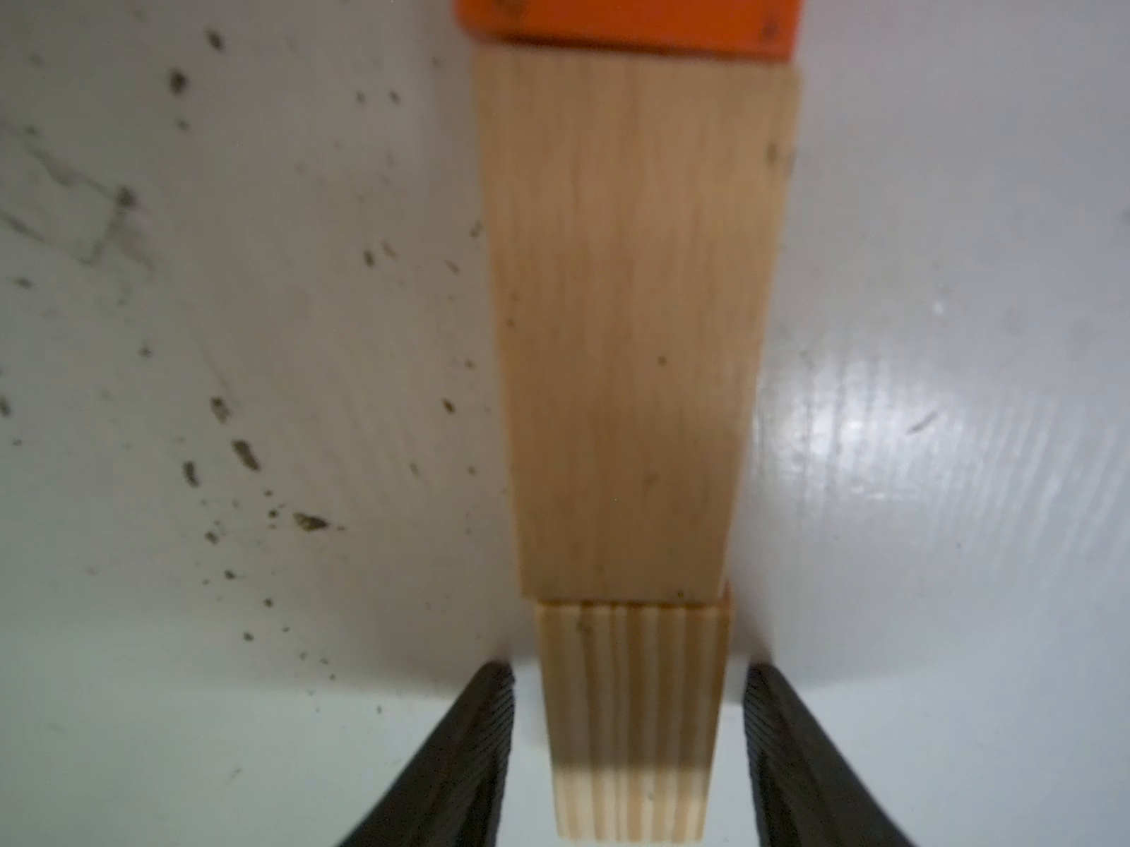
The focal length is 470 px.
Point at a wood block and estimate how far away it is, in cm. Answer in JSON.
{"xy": [635, 151], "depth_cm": 4.3}
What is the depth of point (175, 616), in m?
0.088
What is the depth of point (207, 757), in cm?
10.6
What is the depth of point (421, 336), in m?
0.065
